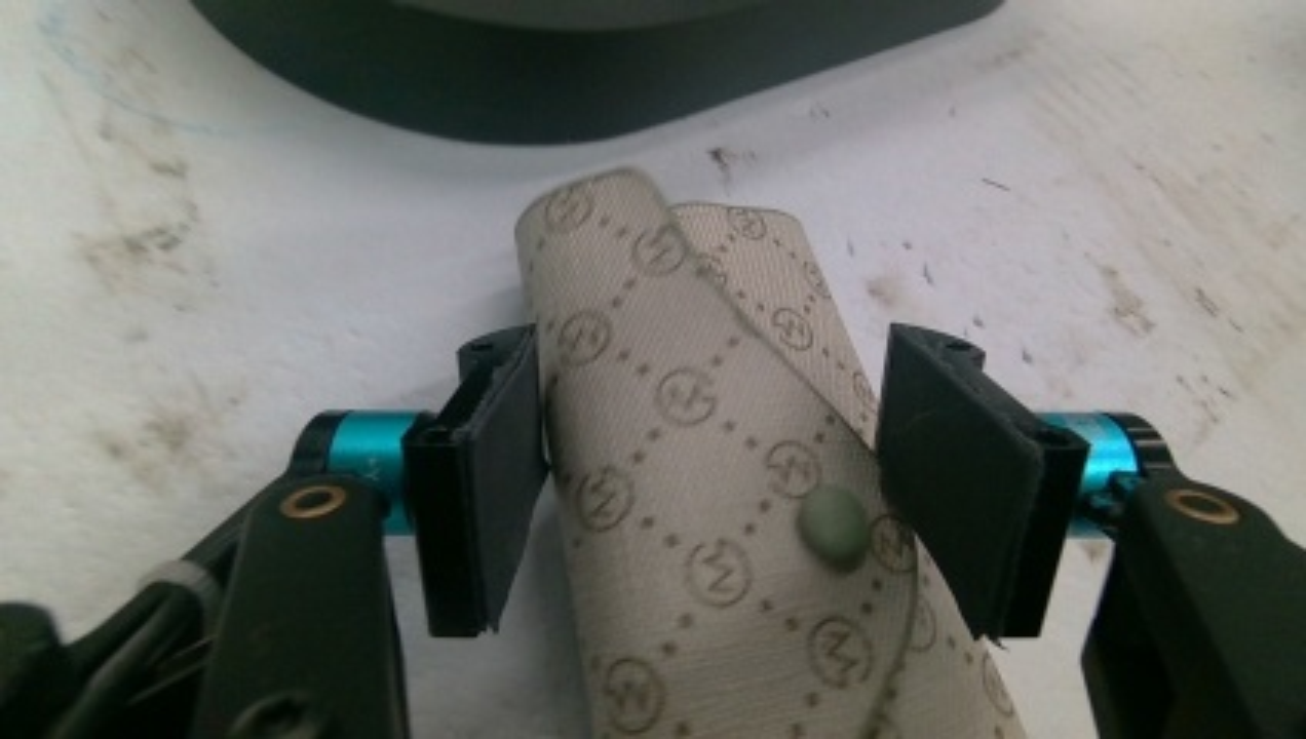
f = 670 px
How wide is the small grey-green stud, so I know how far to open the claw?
1.0 cm

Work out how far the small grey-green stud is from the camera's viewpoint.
8.8 cm

